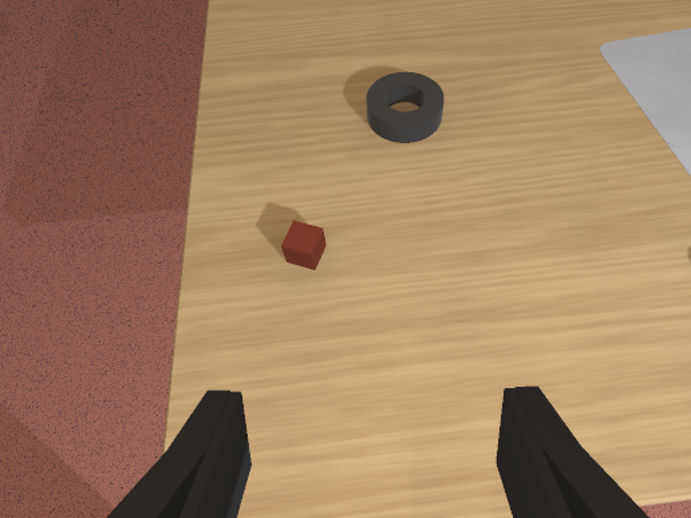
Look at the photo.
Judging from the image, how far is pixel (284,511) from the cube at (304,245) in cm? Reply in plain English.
Just about 15.4 centimetres.
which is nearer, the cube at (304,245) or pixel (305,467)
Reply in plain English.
That would be pixel (305,467).
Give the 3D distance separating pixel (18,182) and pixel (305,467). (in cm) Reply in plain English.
Just about 135.4 centimetres.
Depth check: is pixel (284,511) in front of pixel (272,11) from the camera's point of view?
yes
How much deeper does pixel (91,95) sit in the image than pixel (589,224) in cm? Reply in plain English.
By about 112.1 centimetres.
